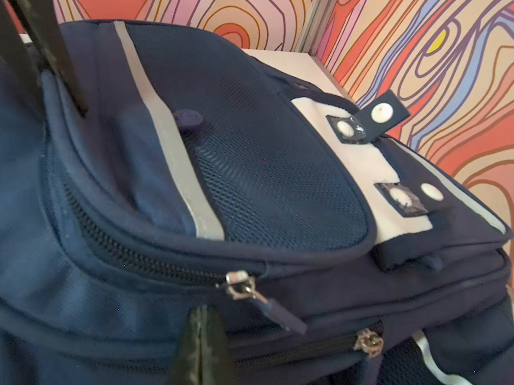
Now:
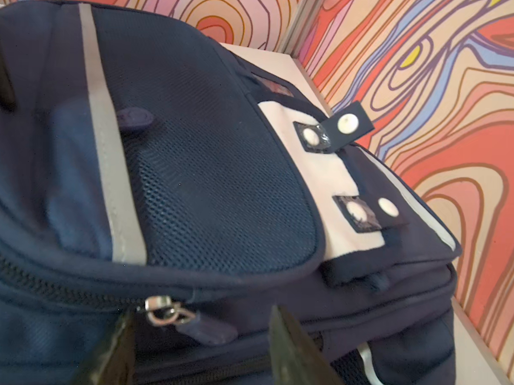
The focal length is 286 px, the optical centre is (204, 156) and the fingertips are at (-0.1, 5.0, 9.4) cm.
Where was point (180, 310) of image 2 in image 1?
[253, 287]
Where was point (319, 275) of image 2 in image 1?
[371, 259]
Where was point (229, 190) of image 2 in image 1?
[277, 184]
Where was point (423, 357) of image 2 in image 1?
[483, 346]
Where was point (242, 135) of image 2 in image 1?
[282, 130]
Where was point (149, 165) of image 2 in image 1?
[206, 159]
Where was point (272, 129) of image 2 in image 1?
[308, 123]
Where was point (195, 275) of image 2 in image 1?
[267, 250]
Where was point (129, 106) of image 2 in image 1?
[179, 108]
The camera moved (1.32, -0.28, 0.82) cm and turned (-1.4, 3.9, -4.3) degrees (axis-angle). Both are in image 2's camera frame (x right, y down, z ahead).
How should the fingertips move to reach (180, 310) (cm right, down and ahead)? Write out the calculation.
Same point in image 1: (253, 287)
Lens distortion: small
Corrected for the turn = (253, 287) rotated by (1.4, -3.9, 4.3) degrees = (223, 280)
Shift in x = 223 - 180 = 43 px
Pixels from centre = 223 - 204 = 19 px
Depth = (focal length * move right - pixels from centre * move ahead) / shift = (286 * 1.32 - 19 * 0.82) / 43 = (377.52 - 15.58) / 43 = 361.94 / 43 = 8.4 cm
Right of the camera ≈ -0.7 cm
Down from the camera ≈ 4.3 cm
Offset = (right, down, depth) - fingertips = (-0.7, 4.3, 8.4) - (-0.1, 5.0, 9.4) = (-0.6, -0.7, -1.0) cm
Would closing now pinch that exact spot? maybe
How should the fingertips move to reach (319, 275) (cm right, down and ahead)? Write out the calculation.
Same point in image 1: (371, 259)
Lens distortion: small
Corrected for the turn = (371, 259) rotated by (1.4, -3.9, 4.3) degrees = (337, 259)
Shift in x = 337 - 319 = 18 px
Pixels from centre = 337 - 204 = 133 px
Depth = (focal length * move right - pixels from centre * move ahead) / shift = (286 * 1.32 - 133 * 0.82) / 18 = (377.52 - 109.06) / 18 = 268.46 / 18 = 14.9 cm
Right of the camera ≈ 6.0 cm
Down from the camera ≈ 5.8 cm
Offset = (right, down, depth) - fingertips = (6.0, 5.8, 14.9) - (-0.1, 5.0, 9.4) = (6.1, 0.8, 5.5) cm
Would closing now pinch that exact spot? no
